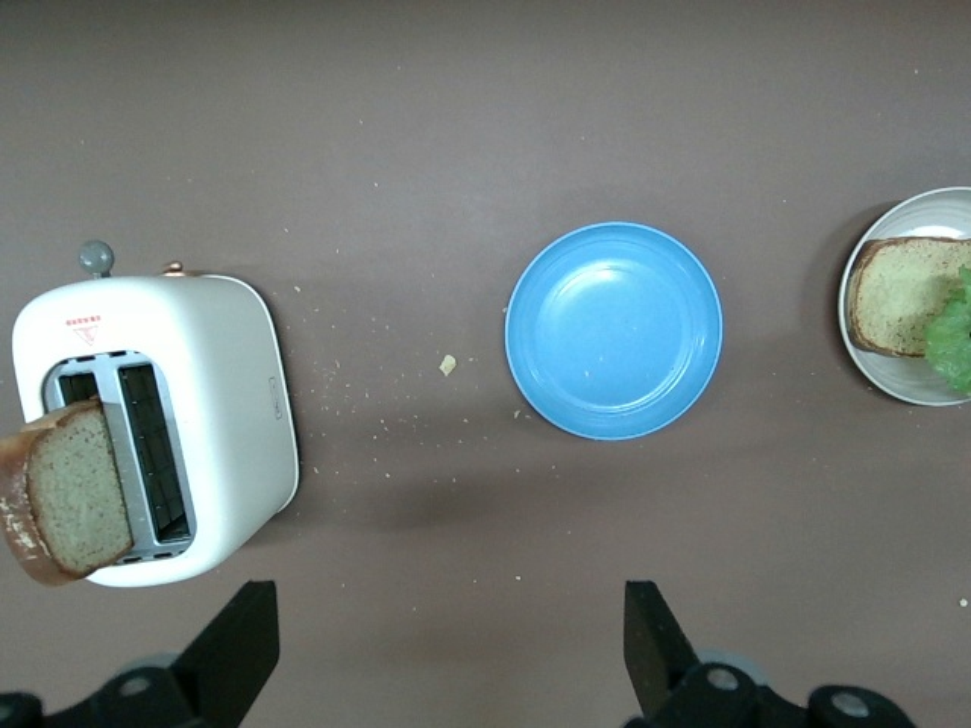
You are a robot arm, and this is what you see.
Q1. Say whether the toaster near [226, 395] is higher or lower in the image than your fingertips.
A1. higher

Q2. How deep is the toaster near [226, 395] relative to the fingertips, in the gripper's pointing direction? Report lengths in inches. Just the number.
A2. 10.5

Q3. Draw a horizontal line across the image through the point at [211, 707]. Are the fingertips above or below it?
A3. above

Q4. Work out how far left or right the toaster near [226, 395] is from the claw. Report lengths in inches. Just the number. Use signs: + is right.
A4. -7.2

